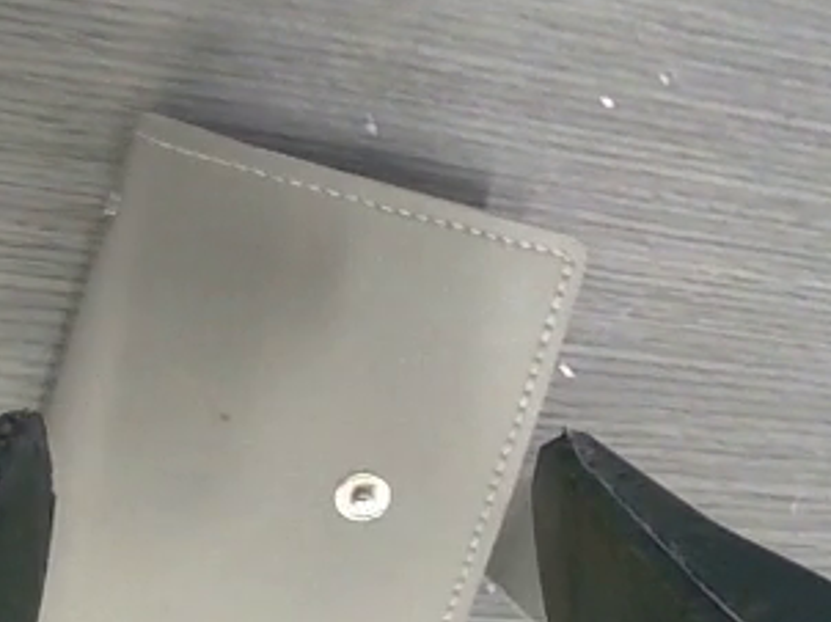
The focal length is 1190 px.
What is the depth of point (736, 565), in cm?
9.9
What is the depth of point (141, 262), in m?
0.196
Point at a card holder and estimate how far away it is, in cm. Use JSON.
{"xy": [320, 326], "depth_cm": 19.8}
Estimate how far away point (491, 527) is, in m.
0.209
